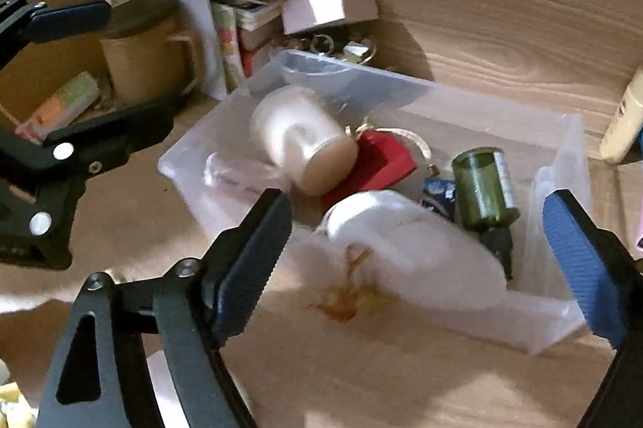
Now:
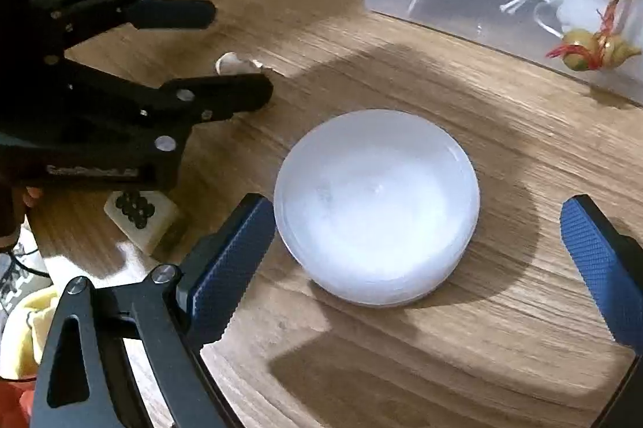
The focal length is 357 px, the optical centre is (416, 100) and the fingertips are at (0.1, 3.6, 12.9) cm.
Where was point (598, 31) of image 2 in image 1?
[346, 286]
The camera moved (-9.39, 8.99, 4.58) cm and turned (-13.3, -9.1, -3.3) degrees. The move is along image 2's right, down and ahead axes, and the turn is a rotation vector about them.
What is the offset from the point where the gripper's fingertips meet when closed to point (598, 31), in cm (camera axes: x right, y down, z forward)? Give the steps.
In image 1: (346, 286)
Lens distortion: too large to triangulate
Depth: about 14.7 cm
Right of the camera: about 8.4 cm
Down from the camera: about -3.2 cm
From the fingertips = (right, down, depth) - fingertips = (8.4, -3.2, 14.7) - (0.1, 3.6, 12.9) = (8.3, -6.8, 1.8) cm
Between the fingers? no
